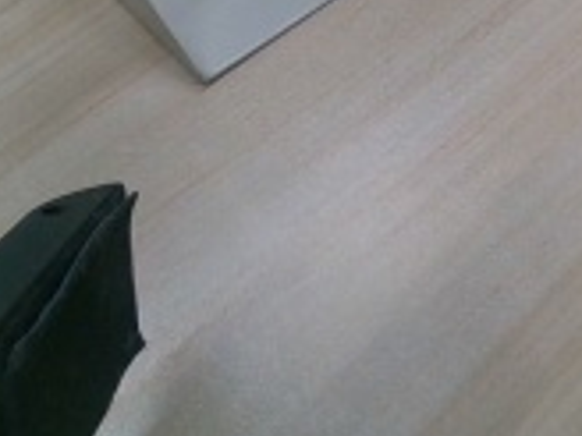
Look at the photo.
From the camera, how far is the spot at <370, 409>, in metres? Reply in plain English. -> Seen from the camera, the spot at <370, 409> lies at a depth of 0.123 metres.
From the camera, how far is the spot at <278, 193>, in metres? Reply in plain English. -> Seen from the camera, the spot at <278, 193> lies at a depth of 0.139 metres.
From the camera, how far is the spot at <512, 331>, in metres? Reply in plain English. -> Seen from the camera, the spot at <512, 331> lies at a depth of 0.128 metres.
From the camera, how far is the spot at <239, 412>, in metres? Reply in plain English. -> Seen from the camera, the spot at <239, 412> lies at a depth of 0.123 metres.
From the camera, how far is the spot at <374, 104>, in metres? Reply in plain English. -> Seen from the camera, the spot at <374, 104> lies at a depth of 0.147 metres.
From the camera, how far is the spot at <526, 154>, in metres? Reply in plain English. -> Seen from the camera, the spot at <526, 154> lies at a depth of 0.142 metres.
